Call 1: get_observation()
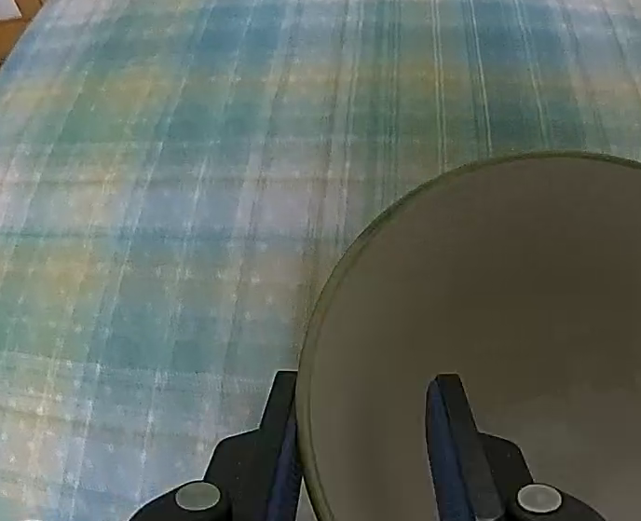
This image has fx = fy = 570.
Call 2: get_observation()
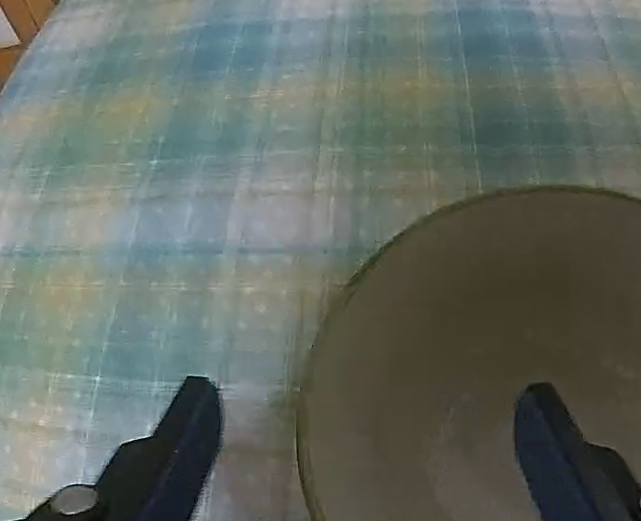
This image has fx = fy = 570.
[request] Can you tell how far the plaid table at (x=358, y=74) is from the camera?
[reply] About 32.8 cm.
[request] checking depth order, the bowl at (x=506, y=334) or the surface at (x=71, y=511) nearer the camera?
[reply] It's the surface at (x=71, y=511).
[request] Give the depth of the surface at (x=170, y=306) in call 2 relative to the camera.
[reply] Approximately 26.4 cm.
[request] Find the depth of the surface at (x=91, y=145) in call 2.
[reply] Looks like 33.1 cm.
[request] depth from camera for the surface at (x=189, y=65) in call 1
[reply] 33.7 cm, roughly.
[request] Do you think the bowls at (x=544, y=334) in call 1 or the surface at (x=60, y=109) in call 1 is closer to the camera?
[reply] It looks like the bowls at (x=544, y=334) in call 1 is nearer.
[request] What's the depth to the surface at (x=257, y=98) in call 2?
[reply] I'd estimate 33.0 cm.
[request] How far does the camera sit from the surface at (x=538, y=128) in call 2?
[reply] It's 28.9 cm away.
